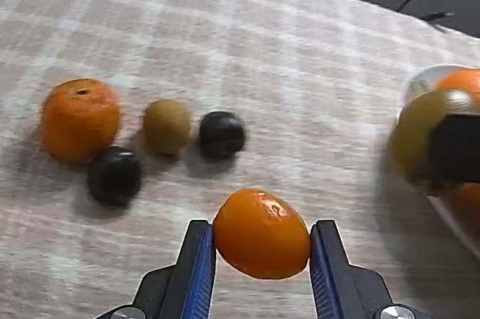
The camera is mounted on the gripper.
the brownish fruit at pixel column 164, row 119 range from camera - 8.0 in
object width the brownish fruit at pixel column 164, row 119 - 0.9 in
